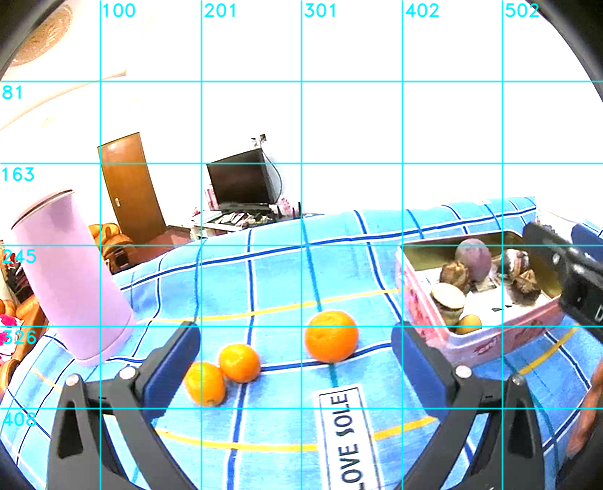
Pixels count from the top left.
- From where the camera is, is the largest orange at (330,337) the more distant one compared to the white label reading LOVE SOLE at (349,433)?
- Yes
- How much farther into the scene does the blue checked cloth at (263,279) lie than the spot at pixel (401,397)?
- 15.2cm
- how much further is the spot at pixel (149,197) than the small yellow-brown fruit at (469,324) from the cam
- 340.1cm
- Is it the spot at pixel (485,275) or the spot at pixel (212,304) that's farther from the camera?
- The spot at pixel (212,304)
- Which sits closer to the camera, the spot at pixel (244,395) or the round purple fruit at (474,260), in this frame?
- The spot at pixel (244,395)
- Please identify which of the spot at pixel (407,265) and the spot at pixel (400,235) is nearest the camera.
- The spot at pixel (407,265)
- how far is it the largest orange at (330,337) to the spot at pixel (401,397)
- 7.5cm
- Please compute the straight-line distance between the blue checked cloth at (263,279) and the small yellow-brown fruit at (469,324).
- 23.5cm
